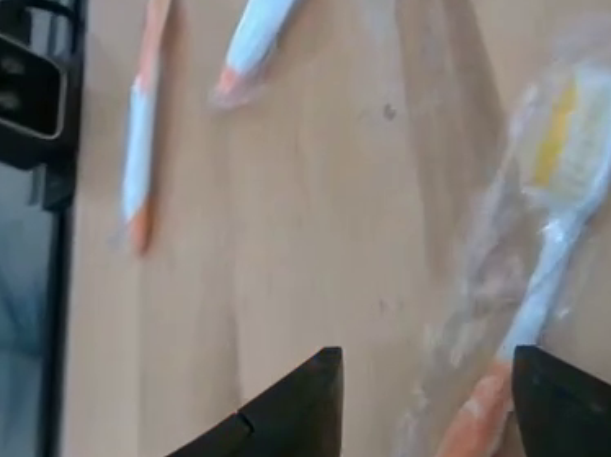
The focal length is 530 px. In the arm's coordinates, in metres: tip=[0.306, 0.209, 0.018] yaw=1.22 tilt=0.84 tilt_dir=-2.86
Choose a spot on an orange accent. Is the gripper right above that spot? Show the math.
Orange accent: at (472, 438)
Going straight down, the gripper lands at: (462, 373)
Offset right in the image ≈ 0.001 m
Offset up in the image ≈ -0.015 m
Image right, in the arm's axes = (cos(yaw), sin(yaw)) = (cos(1.22), sin(1.22)) = (0.344, 0.939)
Image up, in the arm's axes = (-sin(yaw), cos(yaw)) = (-0.939, 0.344)
Move = offset right × image right + offset up × image up = 0.001 × (0.344, 0.939) + (-0.015) × (-0.939, 0.344) = (0.014, -0.004) m
New position = tip + move = (0.306, 0.209) + (0.014, -0.004) = (0.320, 0.205) m
Length of the move = √(0.014² + (-0.004)²) = 0.015 m
Lined up (within 0.02 m)? 0.015 < 0.02, so yes
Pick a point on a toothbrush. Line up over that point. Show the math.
Toothbrush: at (131, 177)
Going straight down, the gripper lands at: (462, 373)
Offset right in the image ≈ -0.126 m
Offset up in the image ≈ 0.079 m
Image right, in the arm's axes = (cos(yaw), sin(yaw)) = (cos(1.22), sin(1.22)) = (0.344, 0.939)
Image up, in the arm's axes = (-sin(yaw), cos(yaw)) = (-0.939, 0.344)
Move = offset right × image right + offset up × image up = -0.126 × (0.344, 0.939) + 0.079 × (-0.939, 0.344) = (-0.118, -0.091) m
New position = tip + move = (0.306, 0.209) + (-0.118, -0.091) = (0.188, 0.118) m
Length of the move = √((-0.118)² + (-0.091)²) = 0.149 m
Already lined up (within 0.02 m)? 0.149 ≥ 0.02, so no
